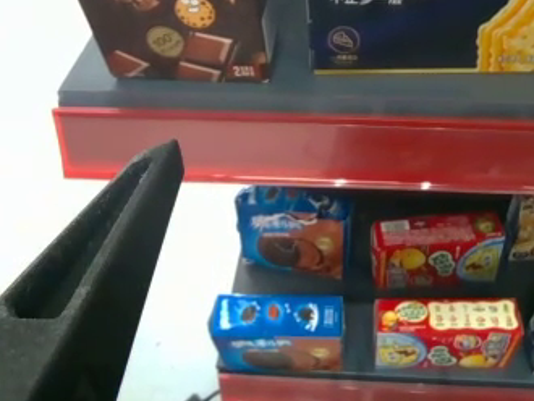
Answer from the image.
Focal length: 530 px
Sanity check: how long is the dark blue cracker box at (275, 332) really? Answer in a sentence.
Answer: The longest measurement of the dark blue cracker box at (275, 332) is around 13.2cm.
